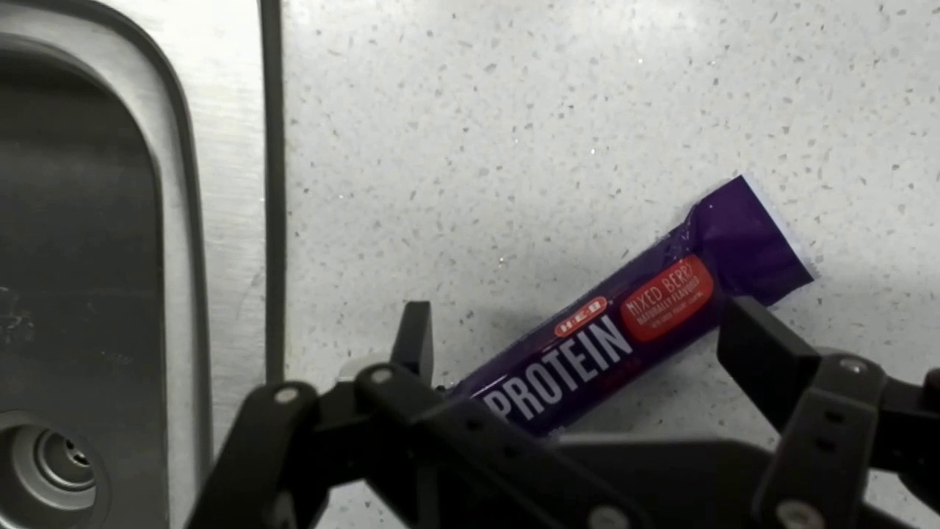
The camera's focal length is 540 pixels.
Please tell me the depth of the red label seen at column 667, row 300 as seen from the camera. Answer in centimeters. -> 19.0 centimeters
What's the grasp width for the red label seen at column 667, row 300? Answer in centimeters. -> 1.9 centimeters
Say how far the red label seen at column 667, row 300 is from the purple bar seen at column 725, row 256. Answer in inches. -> 1.0 inches
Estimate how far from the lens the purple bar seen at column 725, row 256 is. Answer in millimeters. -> 189 millimeters
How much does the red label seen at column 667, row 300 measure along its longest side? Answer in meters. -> 0.035 meters
